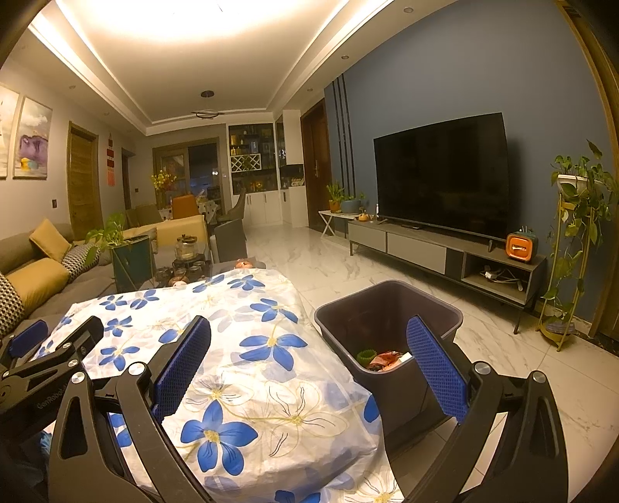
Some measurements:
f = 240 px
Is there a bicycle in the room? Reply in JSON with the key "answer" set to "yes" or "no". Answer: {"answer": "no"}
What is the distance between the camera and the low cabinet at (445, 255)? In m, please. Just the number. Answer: 1.43
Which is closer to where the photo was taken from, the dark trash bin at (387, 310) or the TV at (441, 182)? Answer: dark trash bin
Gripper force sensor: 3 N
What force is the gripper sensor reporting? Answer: 3 N
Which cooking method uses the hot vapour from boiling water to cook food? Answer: Steaming
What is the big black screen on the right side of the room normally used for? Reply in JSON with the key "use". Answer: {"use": "watching shows and films"}
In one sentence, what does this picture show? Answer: A living room with a sofa, a television, potted plants and a table covered in a floral cloth, seen past the dark jaws of grippers.
